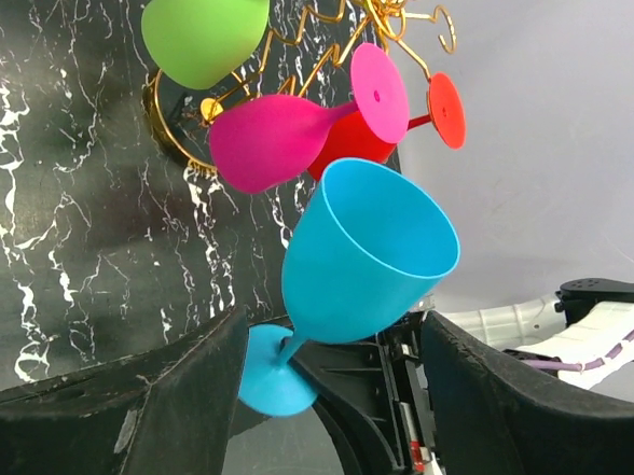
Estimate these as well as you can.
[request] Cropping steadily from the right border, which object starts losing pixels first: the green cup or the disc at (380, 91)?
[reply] the disc
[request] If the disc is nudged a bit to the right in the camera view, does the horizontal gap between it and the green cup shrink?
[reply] no
